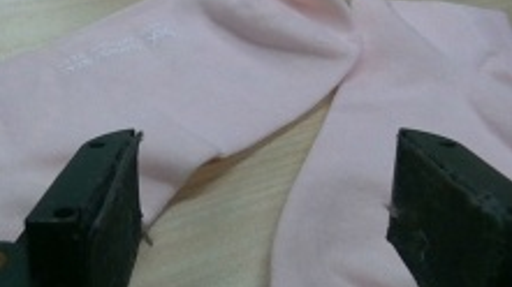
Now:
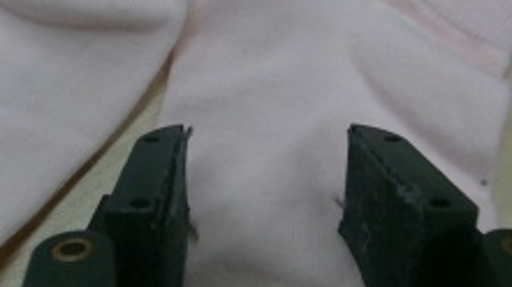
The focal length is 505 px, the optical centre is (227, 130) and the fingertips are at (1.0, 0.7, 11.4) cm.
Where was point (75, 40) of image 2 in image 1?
[280, 57]
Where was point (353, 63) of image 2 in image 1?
[469, 104]
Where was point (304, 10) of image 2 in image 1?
[435, 68]
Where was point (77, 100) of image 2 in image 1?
[280, 89]
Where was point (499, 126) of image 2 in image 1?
out of view
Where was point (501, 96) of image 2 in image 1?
out of view
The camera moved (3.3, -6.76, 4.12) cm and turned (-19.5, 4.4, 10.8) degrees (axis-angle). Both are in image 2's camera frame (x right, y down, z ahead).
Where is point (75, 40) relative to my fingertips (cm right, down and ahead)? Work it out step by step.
Match in image 1: (280, 57)
Lens distortion: small
Corrected for the turn = (280, 57) rotated by (19.5, -4.4, -10.8) degrees = (211, -140)
Parallax in y = -140 - 40 = -180 px
Pixels from centre = -140 - 130 = -270 px
Depth = (focal length * move down - pixels from centre * move ahead) / parallax = (505 * (-6.76) - (-270) * 4.12) / (-180) = (-3413.8 - (-1112.4)) / (-180) = -2301.4 / (-180) = 12.8 cm
Right of the camera = (x - centre x) * depth / focal length = (75 - 227) * 12.8 / 505 = -3.9 cm
Down from the camera = (y - centre y) * depth / focal length = (40 - 130) * 12.8 / 505 = -2.3 cm
Offset = (right, down, depth) - fingertips = (-3.9, -2.3, 12.8) - (1.0, 0.7, 11.4) = (-4.9, -3.0, 1.4) cm
If I closed now, would that point be between the fingertips? no
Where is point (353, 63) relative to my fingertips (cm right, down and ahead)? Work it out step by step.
Match in image 1: (469, 104)
Lens distortion: small
Corrected for the turn = (469, 104) rotated by (19.5, -4.4, -10.8) degrees = (417, -120)
Parallax in y = -120 - 63 = -183 px
Pixels from centre = -120 - 130 = -250 px
Depth = (focal length * move down - pixels from centre * move ahead) / parallax = (505 * (-6.76) - (-250) * 4.12) / (-183) = (-3413.8 - (-1030)) / (-183) = -2383.8 / (-183) = 13.0 cm
Right of the camera = (x - centre x) * depth / focal length = (353 - 227) * 13.0 / 505 = 3.2 cm
Down from the camera = (y - centre y) * depth / focal length = (63 - 130) * 13.0 / 505 = -1.7 cm
Offset = (right, down, depth) - fingertips = (3.2, -1.7, 13.0) - (1.0, 0.7, 11.4) = (2.2, -2.4, 1.6) cm
If I closed now, would that point be between the fingertips? no
